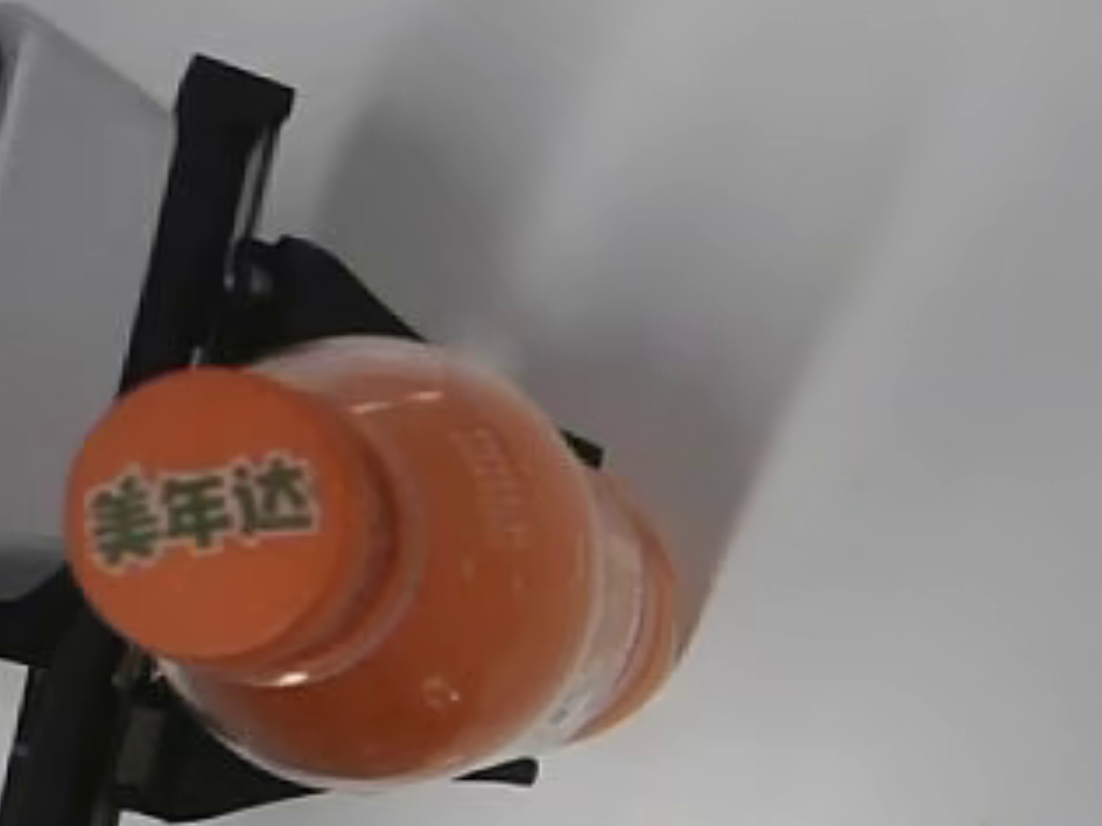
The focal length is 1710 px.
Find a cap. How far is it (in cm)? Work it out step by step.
Location: (218, 516)
Endpoints: (75, 459), (359, 577)
Size in the image = √((359 − 75)² + (577 − 459)²) = 308 px
Real size ≈ 3.0 cm
Depth = focal length × real size ÷ size in the image = 1710 × 3.0 ÷ 308 = 16.7 cm
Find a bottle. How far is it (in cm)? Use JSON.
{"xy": [351, 540], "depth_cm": 16.7}
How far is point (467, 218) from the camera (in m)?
0.411
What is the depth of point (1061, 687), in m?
0.393
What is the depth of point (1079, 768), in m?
0.392
